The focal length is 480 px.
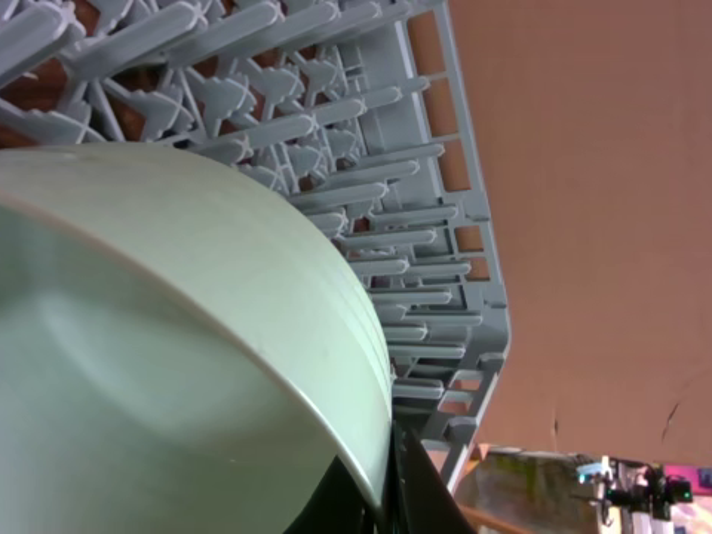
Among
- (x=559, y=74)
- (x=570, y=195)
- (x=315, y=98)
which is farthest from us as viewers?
(x=570, y=195)

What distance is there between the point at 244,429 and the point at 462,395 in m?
0.312

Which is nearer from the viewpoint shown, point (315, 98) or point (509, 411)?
point (315, 98)

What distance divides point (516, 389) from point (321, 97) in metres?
0.397

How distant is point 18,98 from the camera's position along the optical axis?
0.205 meters

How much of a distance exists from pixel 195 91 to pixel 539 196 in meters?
0.318

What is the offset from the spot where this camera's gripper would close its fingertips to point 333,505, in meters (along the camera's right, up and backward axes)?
(-0.007, 0.004, 0.034)

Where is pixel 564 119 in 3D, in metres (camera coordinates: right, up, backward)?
(0.184, 0.130, -0.412)

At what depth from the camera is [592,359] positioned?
0.498m

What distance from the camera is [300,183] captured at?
36.1 cm

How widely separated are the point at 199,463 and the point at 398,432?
0.075 m

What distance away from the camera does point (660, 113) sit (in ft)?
1.243

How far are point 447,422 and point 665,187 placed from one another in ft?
0.898

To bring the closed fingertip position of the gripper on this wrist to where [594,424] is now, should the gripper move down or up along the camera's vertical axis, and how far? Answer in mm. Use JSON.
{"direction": "down", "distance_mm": 145}

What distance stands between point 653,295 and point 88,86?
0.473 m

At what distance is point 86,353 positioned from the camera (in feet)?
0.416

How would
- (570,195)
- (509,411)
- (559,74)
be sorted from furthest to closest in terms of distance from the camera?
(509,411), (570,195), (559,74)

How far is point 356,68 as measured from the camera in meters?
0.393

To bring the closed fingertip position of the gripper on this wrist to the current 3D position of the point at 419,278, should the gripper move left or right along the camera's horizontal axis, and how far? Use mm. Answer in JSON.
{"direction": "right", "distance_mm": 55}

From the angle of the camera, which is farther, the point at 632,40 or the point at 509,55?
the point at 509,55

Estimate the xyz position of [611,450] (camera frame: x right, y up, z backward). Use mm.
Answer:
(294, -210, -534)

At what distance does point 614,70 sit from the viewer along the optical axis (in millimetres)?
382

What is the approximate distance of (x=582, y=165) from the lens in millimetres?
421

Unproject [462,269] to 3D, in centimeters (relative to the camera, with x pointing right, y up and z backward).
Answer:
(9.9, -0.2, -44.1)

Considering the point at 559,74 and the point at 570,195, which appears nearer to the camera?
the point at 559,74

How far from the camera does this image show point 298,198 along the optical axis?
33.9cm

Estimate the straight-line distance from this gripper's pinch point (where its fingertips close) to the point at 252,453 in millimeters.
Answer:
56
